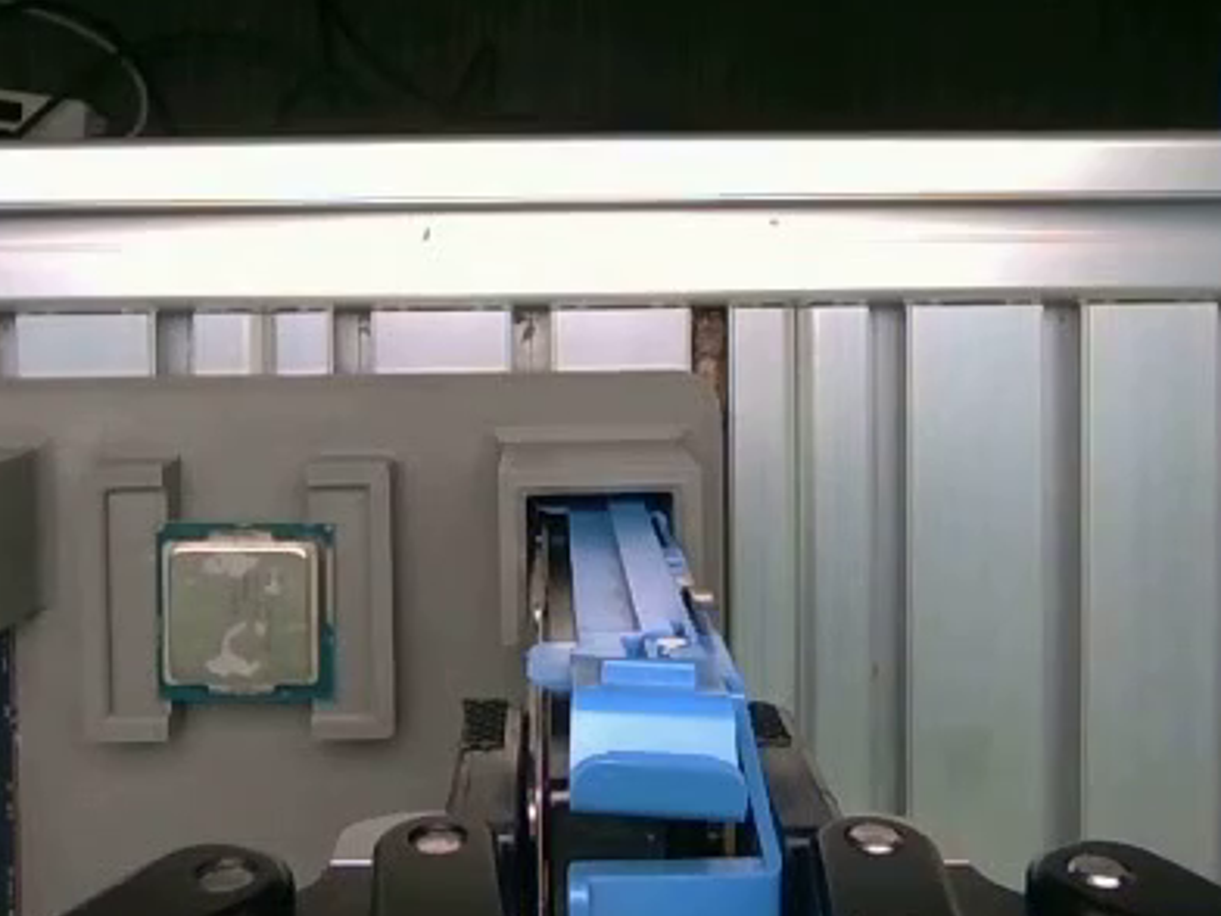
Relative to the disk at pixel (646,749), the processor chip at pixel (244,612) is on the left in the image.
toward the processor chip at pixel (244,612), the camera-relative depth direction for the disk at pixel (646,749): farther
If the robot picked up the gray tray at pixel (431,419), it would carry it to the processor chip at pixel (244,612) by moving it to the left in the frame.
